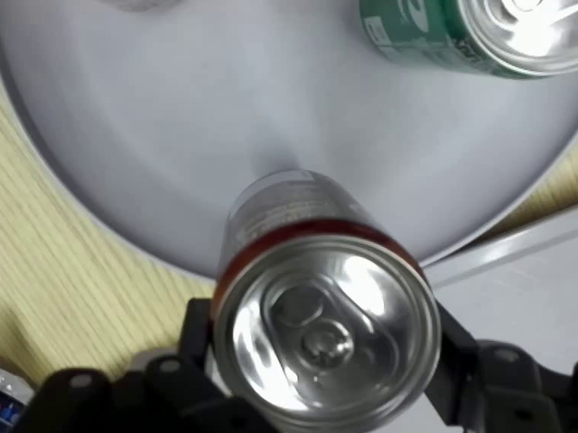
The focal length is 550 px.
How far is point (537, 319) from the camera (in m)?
0.275
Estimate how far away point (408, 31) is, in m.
0.177
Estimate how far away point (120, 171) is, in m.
0.259
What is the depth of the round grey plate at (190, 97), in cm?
23.8
